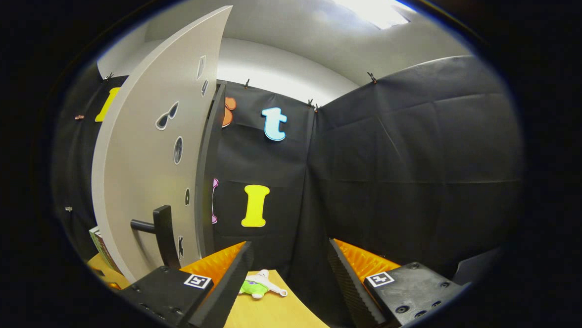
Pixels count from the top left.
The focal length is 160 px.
Camera distance of the door @ (x=153, y=162)? (in inches) Roughly is fine. Number only. Answer: 5
By what amount is the surface at (x=240, y=205) deeper than the surface at (x=403, y=185)? (in inches) Roughly is fine. Number only. Answer: 16
Do you think the surface at (x=171, y=126) or the surface at (x=218, y=172) is closer to the camera? Answer: surface at (x=171, y=126)
Measure the door @ (x=153, y=162) to the surface at (x=363, y=119), straight line. (in inches) Roughly is fine. Number only. Answer: 38
